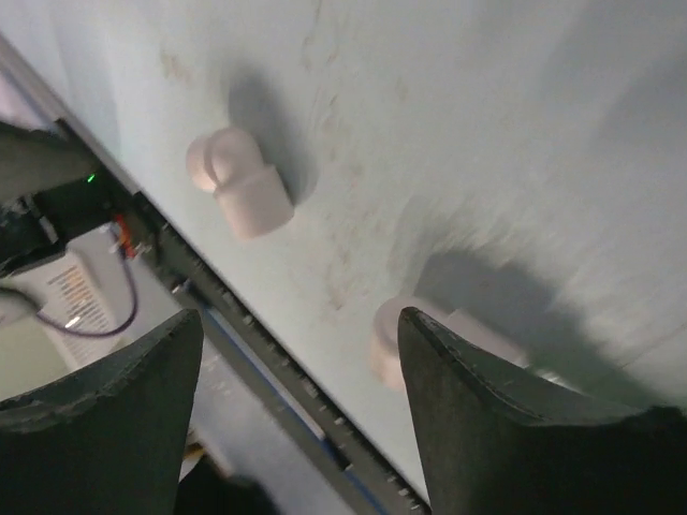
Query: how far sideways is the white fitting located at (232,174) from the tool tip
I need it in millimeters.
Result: left: 36 millimeters
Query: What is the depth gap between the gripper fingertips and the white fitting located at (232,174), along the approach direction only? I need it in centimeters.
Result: 10.9 centimeters
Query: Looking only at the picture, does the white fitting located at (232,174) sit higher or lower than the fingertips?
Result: higher
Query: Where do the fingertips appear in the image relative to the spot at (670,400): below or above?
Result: above
